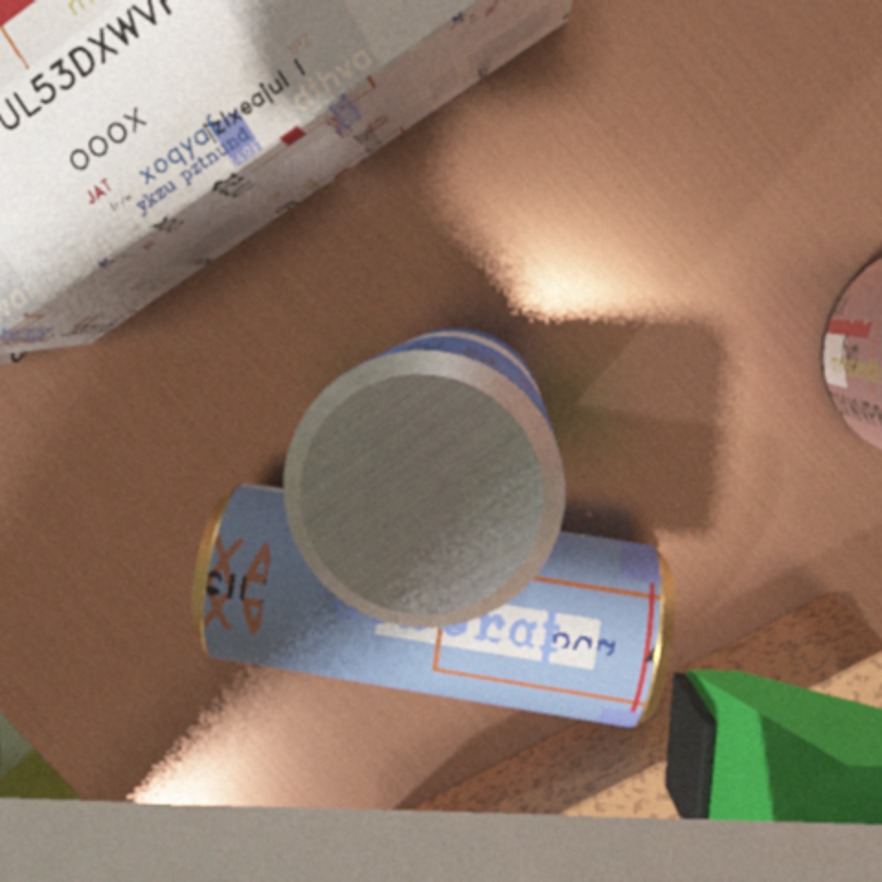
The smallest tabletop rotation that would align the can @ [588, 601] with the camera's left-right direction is 8°.
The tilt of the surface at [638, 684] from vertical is 78°.
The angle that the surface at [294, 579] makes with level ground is 18°.
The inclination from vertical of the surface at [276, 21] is 90°.
